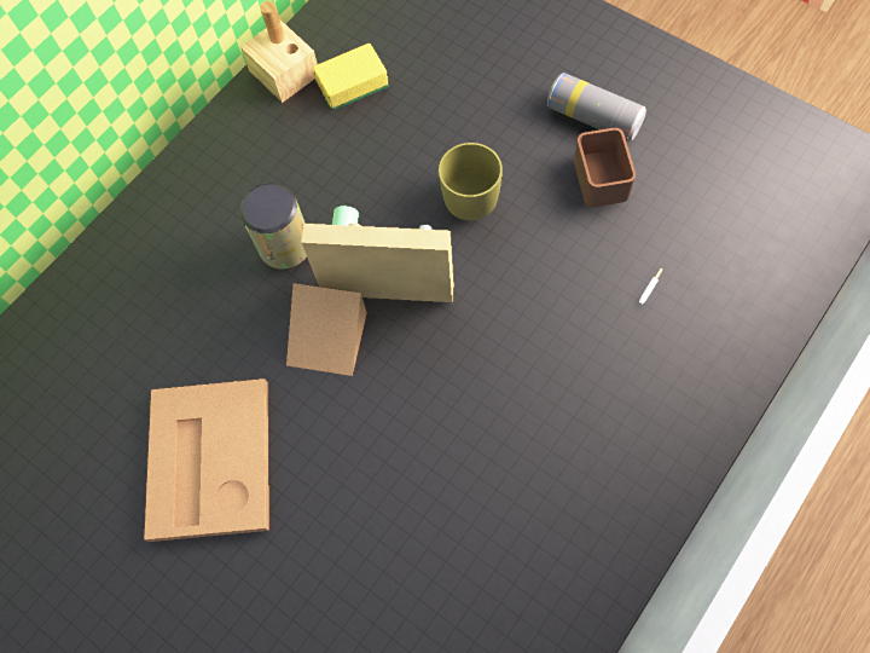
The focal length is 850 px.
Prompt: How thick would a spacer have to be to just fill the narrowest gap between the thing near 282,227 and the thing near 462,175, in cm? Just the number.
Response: 19.1

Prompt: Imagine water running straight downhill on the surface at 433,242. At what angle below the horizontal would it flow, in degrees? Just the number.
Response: 1

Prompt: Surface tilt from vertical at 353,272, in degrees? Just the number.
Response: 0

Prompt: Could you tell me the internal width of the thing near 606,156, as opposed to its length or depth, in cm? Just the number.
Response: 5.8

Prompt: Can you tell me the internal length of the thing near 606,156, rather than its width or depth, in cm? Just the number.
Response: 8.2

